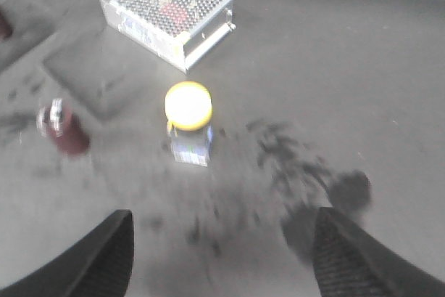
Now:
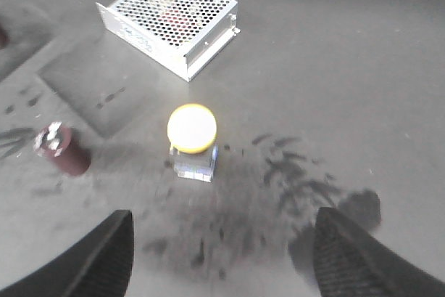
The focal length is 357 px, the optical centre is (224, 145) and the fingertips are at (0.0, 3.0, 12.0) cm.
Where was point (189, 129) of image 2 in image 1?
[186, 105]
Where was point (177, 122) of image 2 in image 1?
[174, 100]
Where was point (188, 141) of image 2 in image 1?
[185, 119]
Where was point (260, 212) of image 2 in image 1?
[254, 192]
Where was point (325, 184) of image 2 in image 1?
[316, 166]
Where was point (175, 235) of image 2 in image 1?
[171, 212]
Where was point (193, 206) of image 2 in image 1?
[188, 186]
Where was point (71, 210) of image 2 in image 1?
[70, 190]
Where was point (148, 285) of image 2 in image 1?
[145, 260]
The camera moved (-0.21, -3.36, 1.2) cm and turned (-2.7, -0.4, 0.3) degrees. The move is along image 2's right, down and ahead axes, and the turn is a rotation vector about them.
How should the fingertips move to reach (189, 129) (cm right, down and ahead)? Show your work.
Match in image 1: (186, 105)
Lens distortion: small
With the camera's turn undone = (186, 105) rotated by (2.7, 0.4, -0.3) degrees = (188, 88)
Disparity in y = 88 - 129 = -41 px
Pixels from centre = 88 - 145 = -57 px
Depth = (focal length · move down - pixels from centre · move ahead) / disparity = (357 · (-3.36) - (-57) · 1.2) / (-41) = (-1199.52 - (-68.4)) / (-41) = -1131.12 / (-41) = 27.6 cm
Right of the camera = (x - centre x) · depth / focal length = (189 - 224) · 27.6 / 357 = -2.7 cm
Down from the camera = (y - centre y) · depth / focal length = (129 - 145) · 27.6 / 357 = -1.2 cm
Offset = (right, down, depth) - fingertips = (-2.7, -1.2, 27.6) - (0.0, 3.0, 12.0) = (-2.7, -4.2, 15.6) cm
Between the fingers? no
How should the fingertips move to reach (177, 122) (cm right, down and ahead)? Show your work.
Match in image 1: (174, 100)
Lens distortion: small
With the camera's turn undone = (174, 100) rotated by (2.7, 0.4, -0.3) degrees = (176, 83)
Disparity in y = 83 - 122 = -39 px
Pixels from centre = 83 - 145 = -62 px
Depth = (focal length · move down - pixels from centre · move ahead) / disparity = (357 · (-3.36) - (-62) · 1.2) / (-39) = (-1199.52 - (-74.4)) / (-39) = -1125.12 / (-39) = 28.8 cm
Right of the camera = (x - centre x) · depth / focal length = (177 - 224) · 28.8 / 357 = -3.8 cm
Down from the camera = (y - centre y) · depth / focal length = (122 - 145) · 28.8 / 357 = -1.9 cm
Offset = (right, down, depth) - fingertips = (-3.8, -1.9, 28.8) - (0.0, 3.0, 12.0) = (-3.8, -4.9, 16.8) cm
Between the fingers? no
